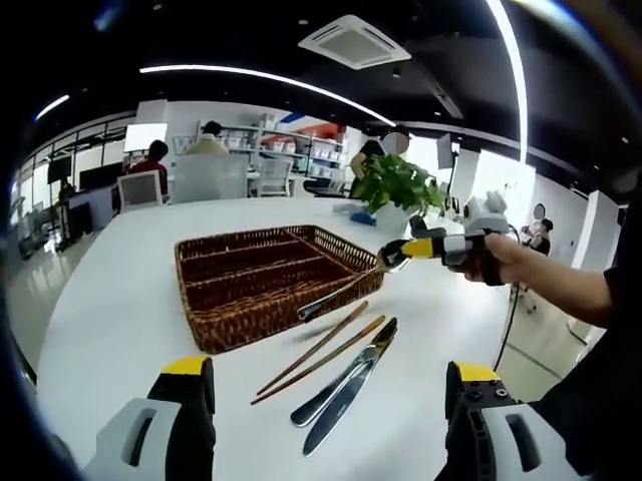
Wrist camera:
- Estimate depth: the spot at pixel (186, 130). Roughly is fine.
- About 2.9 meters.
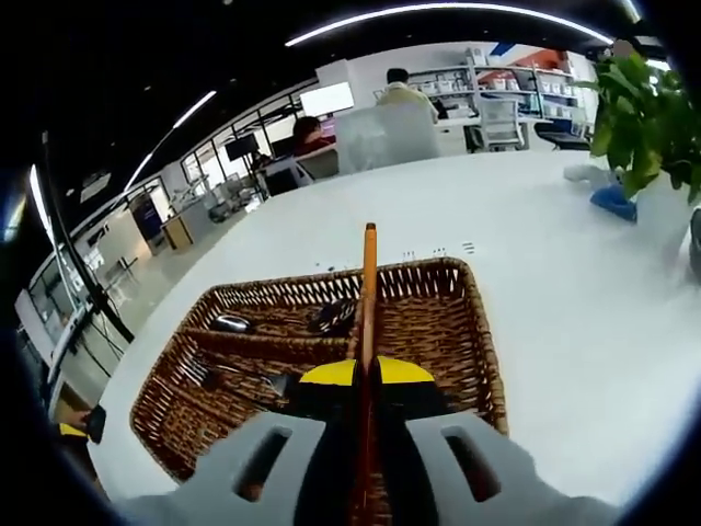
- Estimate depth: the spot at pixel (259, 124). Roughly is fine.
- About 4.3 meters.
